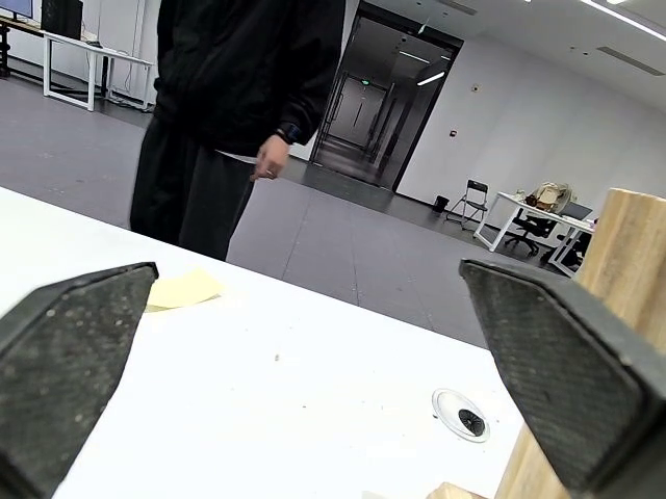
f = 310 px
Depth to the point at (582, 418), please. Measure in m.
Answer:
0.054 m
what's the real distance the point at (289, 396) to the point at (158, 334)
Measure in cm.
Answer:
12.8 cm
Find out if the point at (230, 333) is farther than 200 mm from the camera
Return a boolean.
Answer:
true
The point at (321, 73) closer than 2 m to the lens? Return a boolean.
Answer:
true
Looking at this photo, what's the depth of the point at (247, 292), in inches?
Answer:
15.0 in
